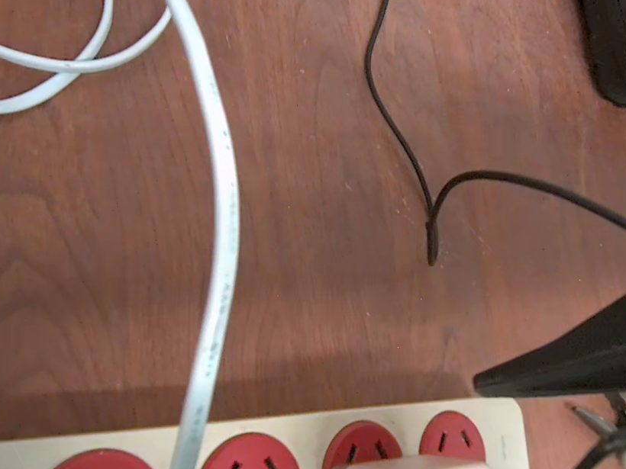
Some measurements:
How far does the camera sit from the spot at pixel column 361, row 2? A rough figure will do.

Roughly 11 in.

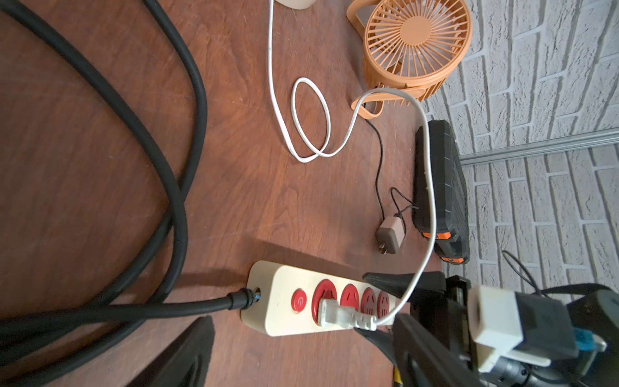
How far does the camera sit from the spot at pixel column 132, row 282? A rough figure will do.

Roughly 4 in.

